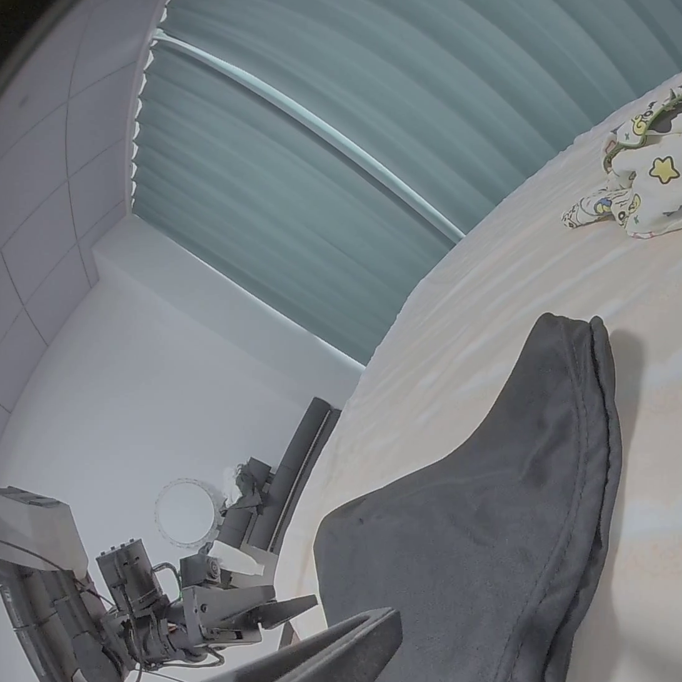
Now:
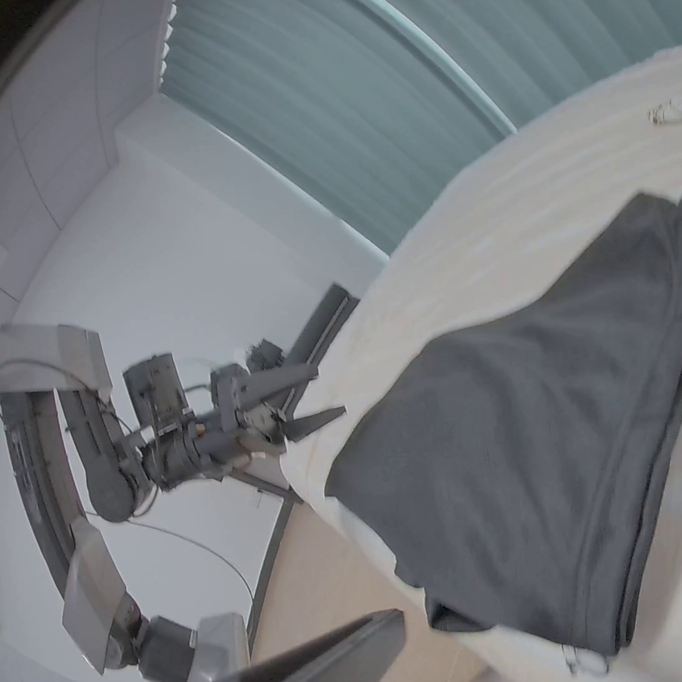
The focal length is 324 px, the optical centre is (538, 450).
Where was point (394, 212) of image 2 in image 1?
[362, 323]
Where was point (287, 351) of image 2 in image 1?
[275, 469]
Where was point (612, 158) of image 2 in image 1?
[535, 273]
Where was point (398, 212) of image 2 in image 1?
[367, 323]
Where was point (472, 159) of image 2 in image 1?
[427, 267]
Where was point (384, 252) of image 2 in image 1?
[359, 362]
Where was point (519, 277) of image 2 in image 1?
[457, 423]
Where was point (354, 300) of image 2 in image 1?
[336, 413]
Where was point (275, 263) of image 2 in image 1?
[256, 383]
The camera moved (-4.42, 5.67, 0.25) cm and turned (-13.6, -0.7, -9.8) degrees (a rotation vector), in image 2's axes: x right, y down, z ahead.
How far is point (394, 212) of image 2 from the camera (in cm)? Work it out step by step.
Same point in image 1: (362, 323)
Lens distortion: too large to triangulate
Estimated depth ≈ 184.9 cm
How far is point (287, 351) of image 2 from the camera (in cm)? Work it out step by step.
Same point in image 1: (275, 469)
Lens distortion: too large to triangulate
Estimated depth ≈ 196.8 cm
